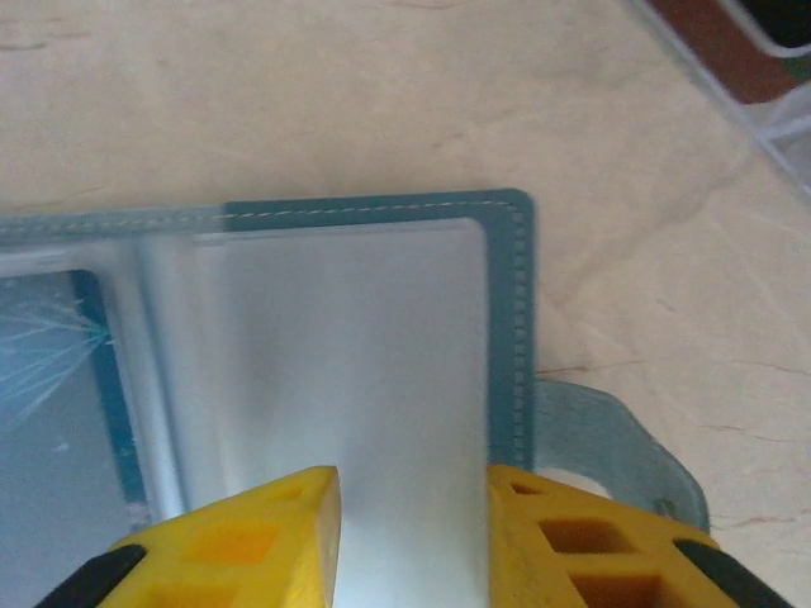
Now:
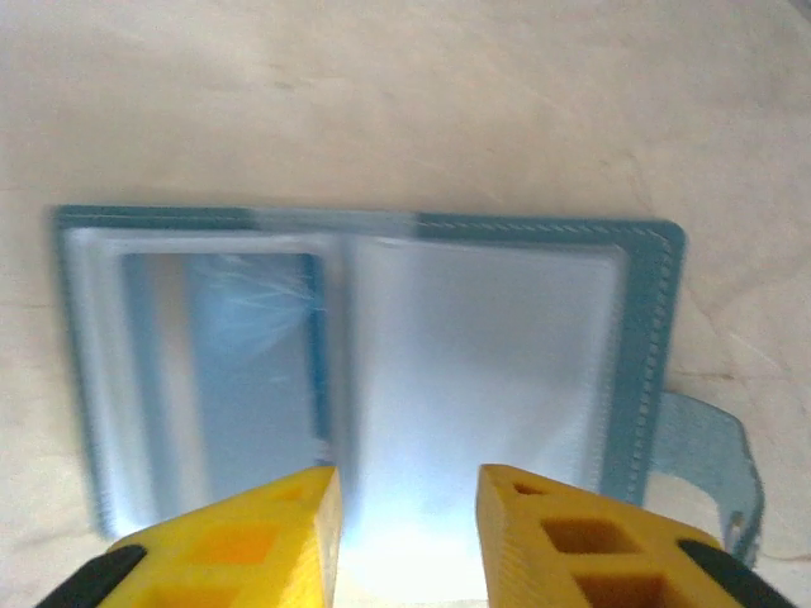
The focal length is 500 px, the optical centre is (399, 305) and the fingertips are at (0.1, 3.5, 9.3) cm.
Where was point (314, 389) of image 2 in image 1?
[118, 448]
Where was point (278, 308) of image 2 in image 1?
[50, 347]
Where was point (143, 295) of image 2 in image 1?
out of view
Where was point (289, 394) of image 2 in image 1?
[83, 462]
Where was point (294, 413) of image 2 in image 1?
[94, 486]
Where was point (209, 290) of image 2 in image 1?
out of view
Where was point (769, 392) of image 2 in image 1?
[622, 378]
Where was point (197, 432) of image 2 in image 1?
out of view
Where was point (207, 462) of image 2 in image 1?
out of view
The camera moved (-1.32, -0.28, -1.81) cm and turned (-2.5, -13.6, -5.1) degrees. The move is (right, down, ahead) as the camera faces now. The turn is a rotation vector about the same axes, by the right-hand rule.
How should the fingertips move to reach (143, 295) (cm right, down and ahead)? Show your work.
Same point in image 1: out of view, so can't triangulate
Estimated depth ≈ 13.1 cm
Right of the camera = (x - centre x) · depth / focal length = (143 - 399) · 13.1 / 500 = -6.7 cm
Down from the camera = (y - centre y) · depth / focal length = (295 - 305) · 13.1 / 500 = -0.3 cm
From the fingertips = (right, down, depth) - fingertips = (-6.7, -0.3, 13.1) - (0.1, 3.5, 9.3) = (-6.8, -3.8, 3.8) cm
Would the fingertips close on that exact spot? no
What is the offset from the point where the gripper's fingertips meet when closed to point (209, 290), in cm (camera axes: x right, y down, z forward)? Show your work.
Same point in image 1: out of view, so can't triangulate
Estimated depth ≈ 12.6 cm
Right of the camera = (x - centre x) · depth / focal length = (209 - 399) · 12.6 / 500 = -4.8 cm
Down from the camera = (y - centre y) · depth / focal length = (290 - 305) · 12.6 / 500 = -0.4 cm
From the fingertips = (right, down, depth) - fingertips = (-4.8, -0.4, 12.6) - (0.1, 3.5, 9.3) = (-4.9, -3.9, 3.3) cm
Would the fingertips close on that exact spot? no
